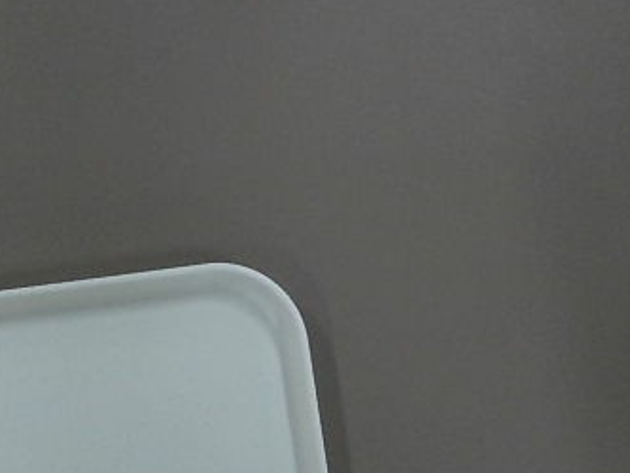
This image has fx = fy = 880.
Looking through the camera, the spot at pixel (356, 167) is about 36 cm away.
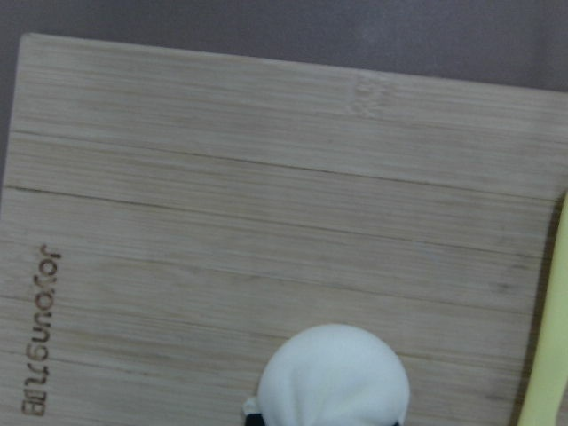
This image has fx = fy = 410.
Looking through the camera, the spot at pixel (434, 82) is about 16 cm away.
